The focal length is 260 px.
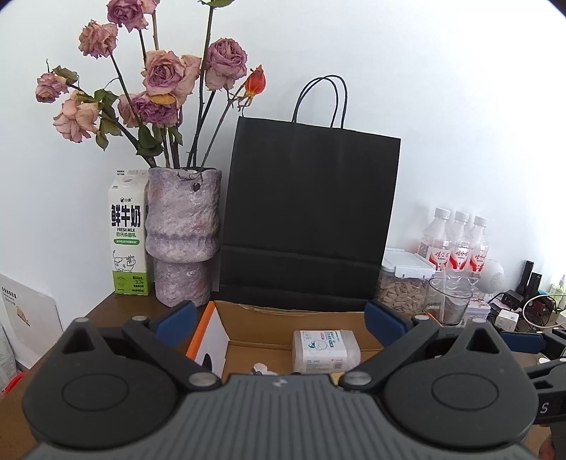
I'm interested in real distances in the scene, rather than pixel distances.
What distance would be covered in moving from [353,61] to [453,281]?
49.3cm

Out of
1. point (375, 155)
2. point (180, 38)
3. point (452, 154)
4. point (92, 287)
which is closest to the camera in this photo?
point (375, 155)

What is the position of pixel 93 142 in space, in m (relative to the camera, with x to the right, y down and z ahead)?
(-0.422, -0.214, 0.457)

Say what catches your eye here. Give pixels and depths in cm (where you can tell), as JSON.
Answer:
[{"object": "wipes pack", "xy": [325, 350], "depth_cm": 30.0}, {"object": "box", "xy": [297, 310]}, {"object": "milk carton", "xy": [127, 234], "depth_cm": 41.0}]

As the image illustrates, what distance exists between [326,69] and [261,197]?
289 mm

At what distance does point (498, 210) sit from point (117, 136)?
2.952 feet

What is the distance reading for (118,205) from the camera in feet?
1.290

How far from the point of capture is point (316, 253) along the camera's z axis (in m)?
0.401

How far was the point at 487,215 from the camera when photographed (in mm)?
491

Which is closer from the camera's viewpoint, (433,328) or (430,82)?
(433,328)

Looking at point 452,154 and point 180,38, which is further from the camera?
point 452,154

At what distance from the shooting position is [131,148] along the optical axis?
46.3cm

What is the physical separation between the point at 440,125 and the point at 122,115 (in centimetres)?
61.1

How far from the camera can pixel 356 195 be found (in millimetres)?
376

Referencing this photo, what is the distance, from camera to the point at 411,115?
44.4 cm

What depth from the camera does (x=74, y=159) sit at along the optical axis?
0.465 meters

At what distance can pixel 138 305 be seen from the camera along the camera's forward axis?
1.350 ft

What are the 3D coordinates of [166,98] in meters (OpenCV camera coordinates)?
(-0.135, -0.163, 0.259)
